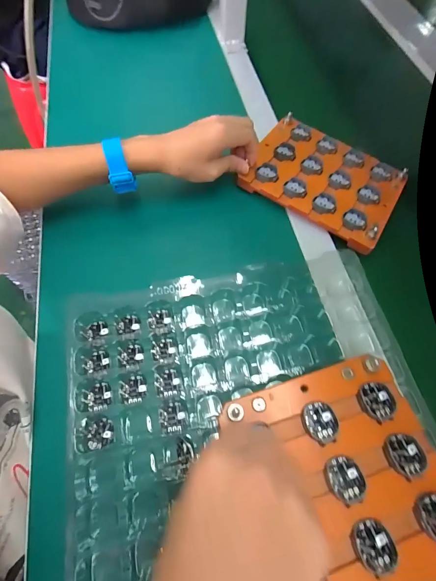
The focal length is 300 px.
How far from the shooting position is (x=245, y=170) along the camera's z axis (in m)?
0.375

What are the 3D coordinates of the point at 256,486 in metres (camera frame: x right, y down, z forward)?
(0.019, 0.096, 0.149)

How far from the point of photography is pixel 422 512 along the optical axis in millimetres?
212

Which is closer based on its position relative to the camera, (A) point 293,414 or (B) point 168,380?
(A) point 293,414

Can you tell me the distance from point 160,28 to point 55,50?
238mm

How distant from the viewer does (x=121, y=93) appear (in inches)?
28.93

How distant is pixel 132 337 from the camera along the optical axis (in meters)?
0.307

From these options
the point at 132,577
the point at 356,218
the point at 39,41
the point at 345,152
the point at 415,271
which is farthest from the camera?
the point at 415,271

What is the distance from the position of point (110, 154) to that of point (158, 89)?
524 mm

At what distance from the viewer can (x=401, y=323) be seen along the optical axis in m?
1.291

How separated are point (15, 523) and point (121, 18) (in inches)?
29.75

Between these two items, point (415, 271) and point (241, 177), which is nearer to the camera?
point (241, 177)

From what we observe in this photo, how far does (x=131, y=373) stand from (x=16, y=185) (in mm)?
231

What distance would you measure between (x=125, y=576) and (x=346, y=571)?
0.154 m

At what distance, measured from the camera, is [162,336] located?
30.8cm

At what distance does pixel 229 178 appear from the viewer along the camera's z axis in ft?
1.286

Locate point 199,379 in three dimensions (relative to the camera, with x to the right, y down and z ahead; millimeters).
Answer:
(-18, 86, 293)

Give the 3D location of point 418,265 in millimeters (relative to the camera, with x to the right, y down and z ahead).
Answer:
(820, -104, 1245)

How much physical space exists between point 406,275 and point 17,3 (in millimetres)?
1488

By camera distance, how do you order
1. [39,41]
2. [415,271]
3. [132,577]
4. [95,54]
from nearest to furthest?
1. [132,577]
2. [95,54]
3. [39,41]
4. [415,271]

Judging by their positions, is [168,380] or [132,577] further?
[168,380]

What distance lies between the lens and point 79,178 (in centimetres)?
32.8

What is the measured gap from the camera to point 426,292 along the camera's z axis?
1240 mm
